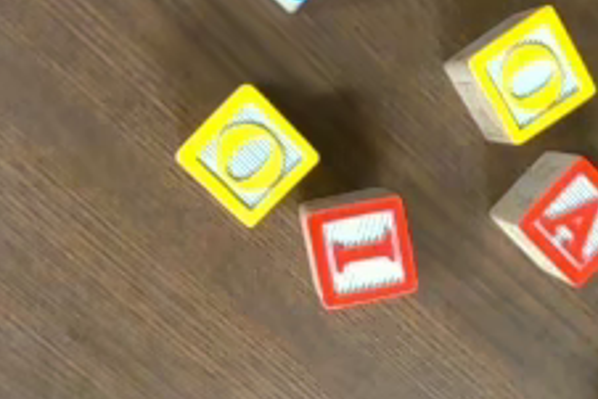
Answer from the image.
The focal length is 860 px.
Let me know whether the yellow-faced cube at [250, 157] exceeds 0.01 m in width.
Yes
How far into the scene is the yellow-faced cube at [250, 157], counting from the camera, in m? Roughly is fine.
0.25 m
